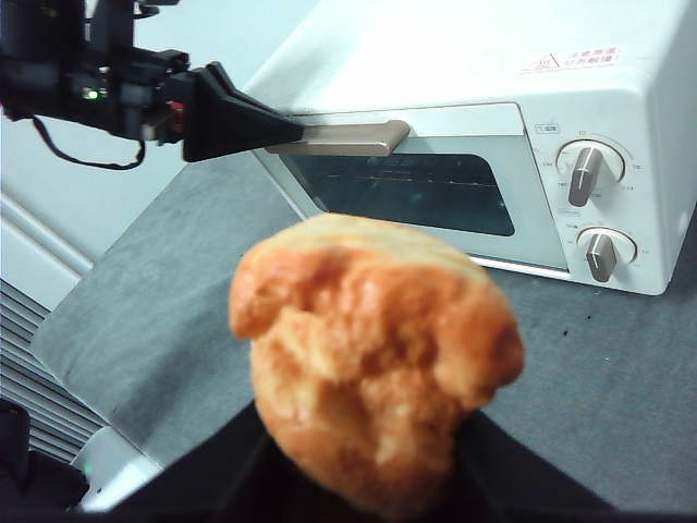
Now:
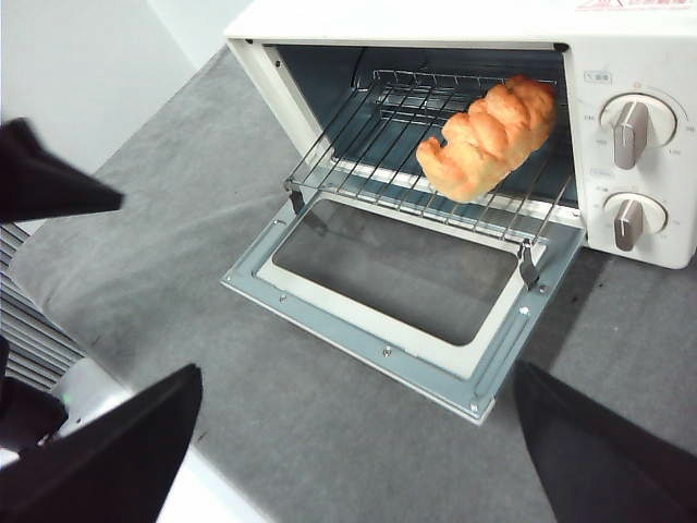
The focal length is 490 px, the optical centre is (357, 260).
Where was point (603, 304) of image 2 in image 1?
[593, 335]
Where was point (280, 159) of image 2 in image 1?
[281, 220]
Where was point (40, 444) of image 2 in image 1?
[63, 514]
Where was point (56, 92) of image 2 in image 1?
[73, 174]
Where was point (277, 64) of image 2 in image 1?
hidden
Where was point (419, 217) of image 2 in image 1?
hidden
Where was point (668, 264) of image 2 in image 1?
[647, 291]
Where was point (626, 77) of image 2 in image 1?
[572, 127]
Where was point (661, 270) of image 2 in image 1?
[644, 298]
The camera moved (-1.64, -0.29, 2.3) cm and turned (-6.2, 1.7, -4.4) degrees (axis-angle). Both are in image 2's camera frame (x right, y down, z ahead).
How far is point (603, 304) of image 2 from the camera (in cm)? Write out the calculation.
Same point in image 1: (593, 335)
Lens distortion: small
Corrected for the turn = (593, 335) rotated by (6.2, -1.7, 4.4) degrees = (568, 298)
Disparity in x = 568 - 603 = -35 px
Pixels from centre = 568 - 357 = 211 px
Depth = (focal length × move right - pixels from centre × move ahead) / disparity = (490 × (-1.64) - 211 × 2.3) / (-35) = (-803.6 - 485.3) / (-35) = -1288.9 / (-35) = 36.8 cm
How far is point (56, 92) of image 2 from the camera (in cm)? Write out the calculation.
Same point in image 1: (73, 174)
Lens distortion: small
Corrected for the turn = (73, 174) rotated by (6.2, -1.7, 4.4) degrees = (55, 93)
Disparity in x = 55 - 56 = -1 px, too small to triangulate
Depth by eye ≈ 136.7 cm
